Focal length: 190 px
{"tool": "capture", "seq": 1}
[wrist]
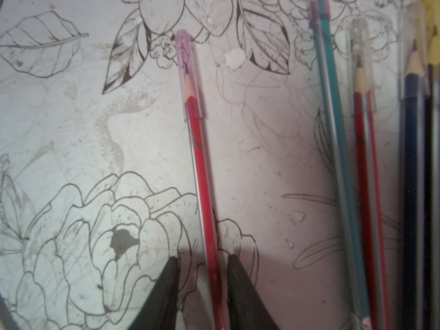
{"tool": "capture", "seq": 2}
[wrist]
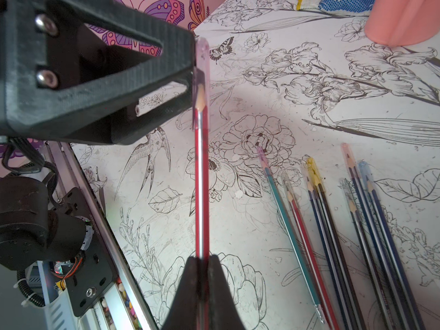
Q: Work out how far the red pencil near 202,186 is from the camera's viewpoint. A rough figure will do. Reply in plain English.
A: The red pencil near 202,186 is at a depth of 90 millimeters.
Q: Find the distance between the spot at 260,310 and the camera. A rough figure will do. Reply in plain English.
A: The spot at 260,310 sits 209 millimeters from the camera.
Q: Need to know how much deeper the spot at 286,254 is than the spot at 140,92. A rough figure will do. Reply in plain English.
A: With the spot at 140,92 set to zero depth, the spot at 286,254 sits at 147 millimeters.
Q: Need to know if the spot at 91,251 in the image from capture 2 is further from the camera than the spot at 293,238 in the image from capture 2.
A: yes
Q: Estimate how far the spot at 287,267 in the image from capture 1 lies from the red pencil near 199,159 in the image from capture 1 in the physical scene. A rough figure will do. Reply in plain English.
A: The vector from the red pencil near 199,159 in the image from capture 1 to the spot at 287,267 in the image from capture 1 has a length of 69 millimeters.
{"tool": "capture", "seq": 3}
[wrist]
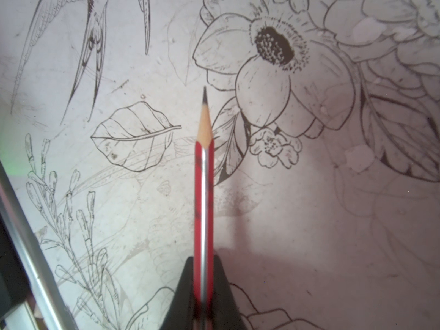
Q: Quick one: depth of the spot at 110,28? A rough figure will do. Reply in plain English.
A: The spot at 110,28 sits 113 millimeters from the camera.
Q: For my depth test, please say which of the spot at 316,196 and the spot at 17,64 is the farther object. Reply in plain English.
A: In terms of distance to the camera, between the spot at 316,196 and the spot at 17,64 the larger belongs to the spot at 17,64.
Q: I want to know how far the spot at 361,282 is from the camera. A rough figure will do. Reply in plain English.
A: Seen from the camera, the spot at 361,282 lies at a depth of 91 millimeters.
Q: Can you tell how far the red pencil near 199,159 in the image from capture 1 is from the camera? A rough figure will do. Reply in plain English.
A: The red pencil near 199,159 in the image from capture 1 is at a depth of 99 millimeters.
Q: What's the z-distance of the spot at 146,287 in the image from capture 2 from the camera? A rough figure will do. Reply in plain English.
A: Measured from the camera, the spot at 146,287 in the image from capture 2 is 242 millimeters away.
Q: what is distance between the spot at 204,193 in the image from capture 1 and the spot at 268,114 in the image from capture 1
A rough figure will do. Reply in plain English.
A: Straight-line distance, the spot at 204,193 in the image from capture 1 to the spot at 268,114 in the image from capture 1: 53 millimeters.
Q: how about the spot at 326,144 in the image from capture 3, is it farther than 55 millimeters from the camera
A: yes
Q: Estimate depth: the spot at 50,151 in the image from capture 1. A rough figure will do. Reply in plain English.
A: Seen from the camera, the spot at 50,151 in the image from capture 1 lies at a depth of 98 millimeters.
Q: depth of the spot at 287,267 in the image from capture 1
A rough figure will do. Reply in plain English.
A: Along the camera's viewing axis, the spot at 287,267 in the image from capture 1 is 101 millimeters out.
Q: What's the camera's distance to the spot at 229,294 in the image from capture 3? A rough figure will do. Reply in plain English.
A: The spot at 229,294 in the image from capture 3 has a depth from the camera of 71 millimeters.
